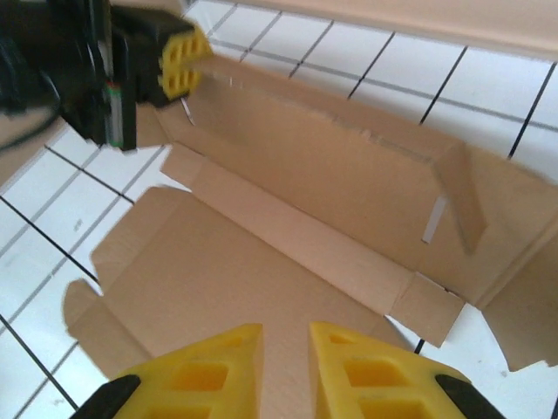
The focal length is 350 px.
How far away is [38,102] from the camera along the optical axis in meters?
0.174

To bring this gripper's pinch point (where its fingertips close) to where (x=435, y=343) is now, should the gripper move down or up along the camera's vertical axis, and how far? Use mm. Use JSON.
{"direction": "down", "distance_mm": 77}

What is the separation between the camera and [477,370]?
278 mm

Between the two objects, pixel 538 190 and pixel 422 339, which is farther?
pixel 422 339

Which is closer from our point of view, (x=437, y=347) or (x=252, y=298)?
(x=437, y=347)

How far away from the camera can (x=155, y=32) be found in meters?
0.198

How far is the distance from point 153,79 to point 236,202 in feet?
0.695

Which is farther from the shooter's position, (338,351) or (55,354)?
(55,354)

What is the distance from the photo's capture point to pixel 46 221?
471 millimetres

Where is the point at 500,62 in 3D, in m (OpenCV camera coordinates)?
(0.273, -0.186, 0.421)

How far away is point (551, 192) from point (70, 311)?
45.5 centimetres

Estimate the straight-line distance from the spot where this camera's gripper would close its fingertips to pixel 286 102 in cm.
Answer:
17.2

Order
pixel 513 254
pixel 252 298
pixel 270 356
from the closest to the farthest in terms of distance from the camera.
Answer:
pixel 513 254 → pixel 270 356 → pixel 252 298

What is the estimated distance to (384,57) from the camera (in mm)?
471

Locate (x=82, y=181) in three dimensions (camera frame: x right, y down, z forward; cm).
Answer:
(-28.4, -4.6, 49.5)

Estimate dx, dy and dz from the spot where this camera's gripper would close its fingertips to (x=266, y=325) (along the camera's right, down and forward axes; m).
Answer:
(-0.014, 0.074, 0.239)

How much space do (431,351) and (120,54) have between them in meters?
0.317

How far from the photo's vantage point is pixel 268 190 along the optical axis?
39.8cm

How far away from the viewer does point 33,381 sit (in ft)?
1.184

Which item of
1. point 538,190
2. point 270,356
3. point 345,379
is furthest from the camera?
point 270,356

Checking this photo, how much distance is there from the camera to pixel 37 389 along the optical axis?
1.169 ft

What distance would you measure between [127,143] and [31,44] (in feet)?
0.232

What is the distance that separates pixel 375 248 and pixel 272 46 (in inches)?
14.67

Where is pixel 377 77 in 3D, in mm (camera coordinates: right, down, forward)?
(131, -181, 457)

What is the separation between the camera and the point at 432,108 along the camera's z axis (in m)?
0.412

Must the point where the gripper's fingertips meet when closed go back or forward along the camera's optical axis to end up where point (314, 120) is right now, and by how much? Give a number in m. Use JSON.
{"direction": "forward", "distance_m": 0.131}
